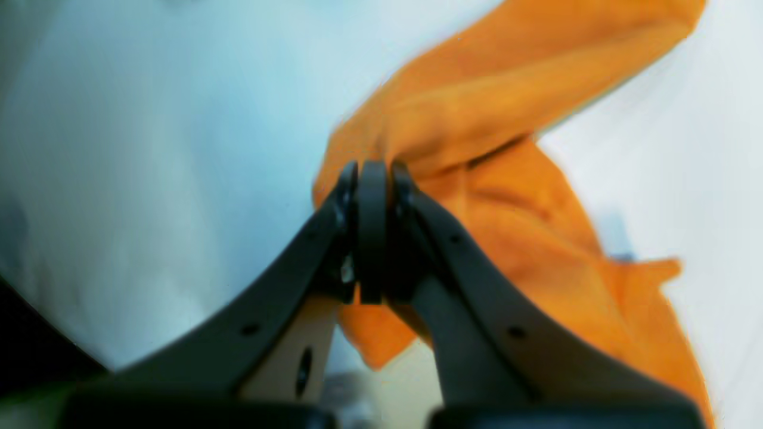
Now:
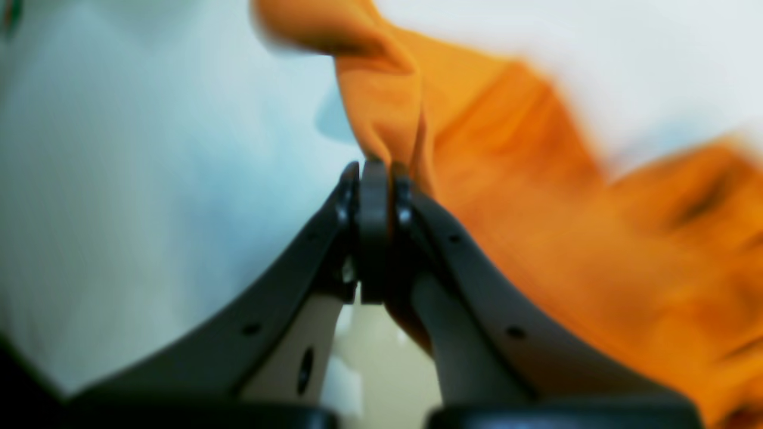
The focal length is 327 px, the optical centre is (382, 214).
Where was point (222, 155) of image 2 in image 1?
[240, 142]
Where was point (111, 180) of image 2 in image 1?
[135, 159]
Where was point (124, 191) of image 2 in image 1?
[148, 170]
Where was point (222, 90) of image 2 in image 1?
[241, 79]
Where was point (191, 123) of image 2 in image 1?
[210, 109]
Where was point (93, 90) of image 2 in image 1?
[116, 69]
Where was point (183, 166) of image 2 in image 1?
[203, 150]
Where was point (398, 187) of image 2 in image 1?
on the gripper
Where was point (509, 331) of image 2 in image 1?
on the gripper
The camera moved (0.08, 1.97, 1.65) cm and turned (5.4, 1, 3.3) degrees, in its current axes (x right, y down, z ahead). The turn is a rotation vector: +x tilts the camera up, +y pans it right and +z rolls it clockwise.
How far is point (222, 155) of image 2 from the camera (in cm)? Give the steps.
Match in image 1: (240, 142)
Lens distortion: small
With the camera's turn undone = (240, 142) rotated by (-5.4, -1, -3.3) degrees = (232, 182)
Parallax in y = 182 - 155 = 27 px
Pixels from centre = 182 - 214 = -32 px
Depth = (focal length * move down - pixels from centre * move ahead) / parallax = (327 * 1.97 - (-32) * 1.65) / 27 = (644.19 - (-52.8)) / 27 = 696.99 / 27 = 25.8 cm
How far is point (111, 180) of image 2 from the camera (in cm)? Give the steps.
Match in image 1: (135, 159)
Lens distortion: small
With the camera's turn undone = (135, 159) rotated by (-5.4, -1, -3.3) degrees = (126, 204)
Parallax in y = 204 - 180 = 24 px
Pixels from centre = 204 - 214 = -10 px
Depth = (focal length * move down - pixels from centre * move ahead) / parallax = (327 * 1.97 - (-10) * 1.65) / 24 = (644.19 - (-16.5)) / 24 = 660.69 / 24 = 27.5 cm
